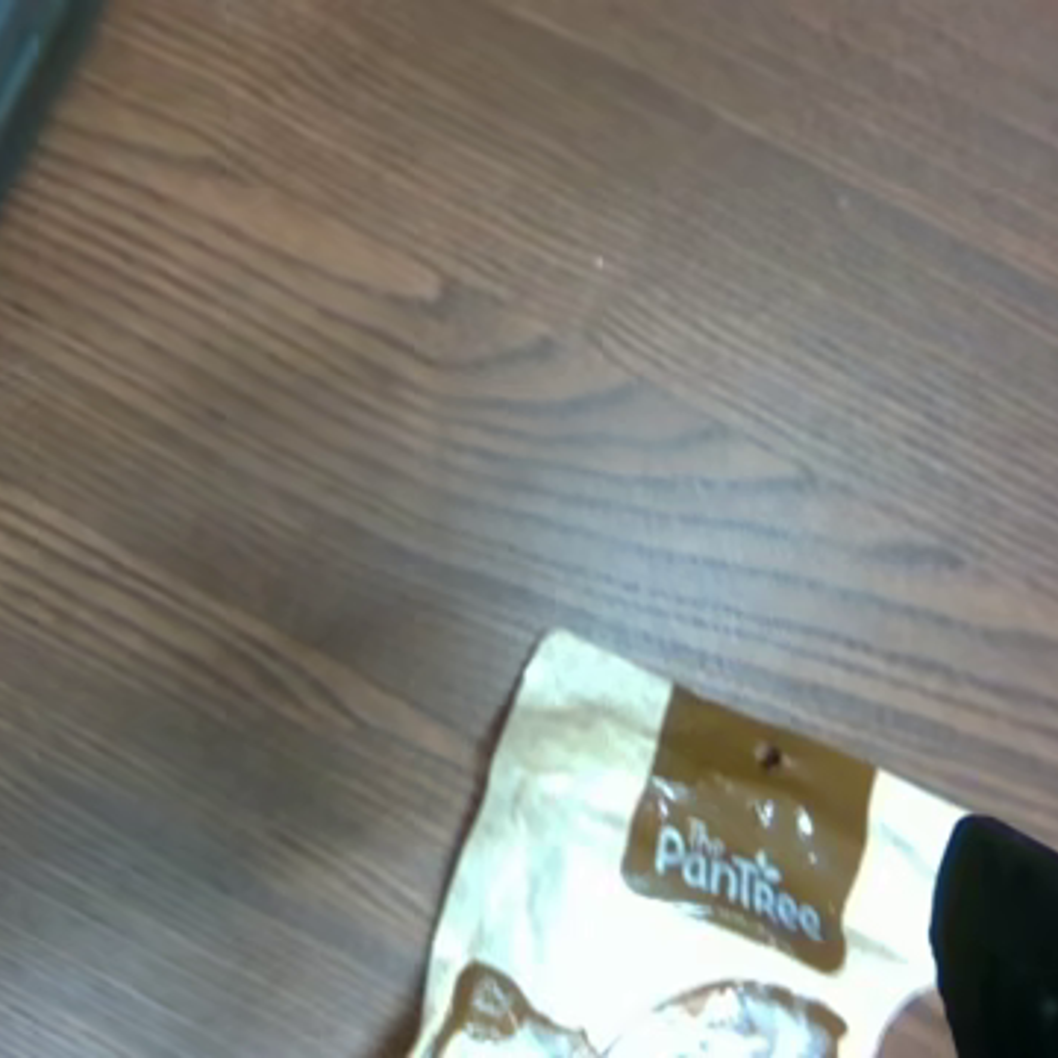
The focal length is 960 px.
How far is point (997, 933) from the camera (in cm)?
8.5
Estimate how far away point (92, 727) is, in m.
0.296
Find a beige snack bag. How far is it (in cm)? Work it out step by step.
Position in the image: (686, 915)
Opposite edges: (472, 838), (919, 993)
Size in the image = √((919 - 472)² + (993 - 838)²) = 473 px
Real size ≈ 14.6 cm
Depth = focal length · real size / size in the image = 960 · 14.6 / 473 = 29.6 cm
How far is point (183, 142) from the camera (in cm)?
30.4
